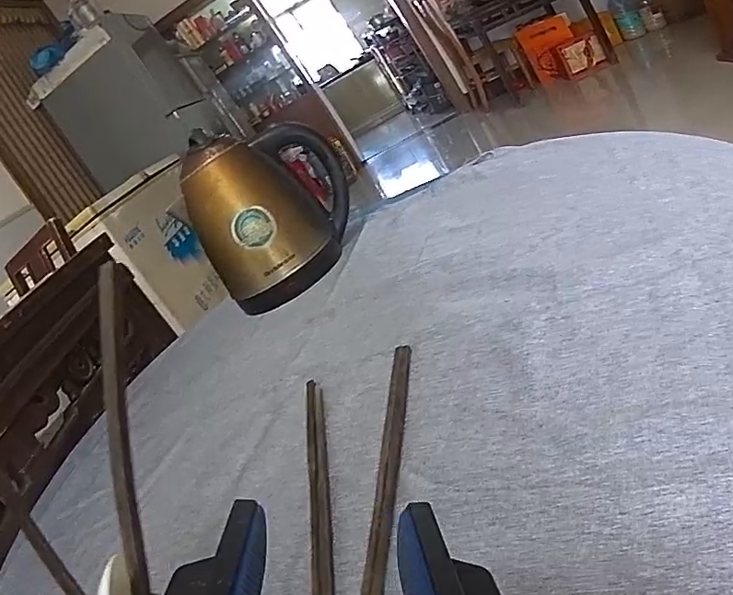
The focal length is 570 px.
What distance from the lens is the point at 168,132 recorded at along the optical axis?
2.798 meters

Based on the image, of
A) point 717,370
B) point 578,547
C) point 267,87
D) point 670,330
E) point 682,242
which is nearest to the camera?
point 578,547

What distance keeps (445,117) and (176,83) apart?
2167 millimetres

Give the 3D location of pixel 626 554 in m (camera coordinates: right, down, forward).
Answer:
(0.107, 0.099, 0.193)

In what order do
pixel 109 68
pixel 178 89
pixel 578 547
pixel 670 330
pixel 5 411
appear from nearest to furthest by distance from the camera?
pixel 578 547, pixel 670 330, pixel 5 411, pixel 109 68, pixel 178 89

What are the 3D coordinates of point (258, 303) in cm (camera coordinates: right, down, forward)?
(-13.3, 0.6, 69.4)

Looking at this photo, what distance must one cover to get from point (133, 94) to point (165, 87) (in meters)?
0.196

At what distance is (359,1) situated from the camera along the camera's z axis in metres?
4.307

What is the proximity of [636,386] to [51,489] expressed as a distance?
0.661 m

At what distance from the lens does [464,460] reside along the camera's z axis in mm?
294

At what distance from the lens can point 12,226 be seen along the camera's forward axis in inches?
84.54

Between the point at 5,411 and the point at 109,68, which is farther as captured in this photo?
the point at 109,68

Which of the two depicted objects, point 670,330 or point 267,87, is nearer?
point 670,330

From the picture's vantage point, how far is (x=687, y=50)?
2948 mm

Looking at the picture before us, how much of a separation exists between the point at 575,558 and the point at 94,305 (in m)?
0.917

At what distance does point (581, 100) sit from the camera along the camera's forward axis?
303.3 cm

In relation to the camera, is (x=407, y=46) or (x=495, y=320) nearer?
(x=495, y=320)

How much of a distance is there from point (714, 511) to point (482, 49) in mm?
4349

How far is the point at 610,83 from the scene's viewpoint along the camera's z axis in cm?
308.5

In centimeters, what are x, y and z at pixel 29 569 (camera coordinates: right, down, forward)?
(-34.0, 26.7, 44.7)

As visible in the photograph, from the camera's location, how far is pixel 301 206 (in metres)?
0.687

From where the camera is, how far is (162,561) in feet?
1.156

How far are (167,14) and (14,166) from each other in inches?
95.90
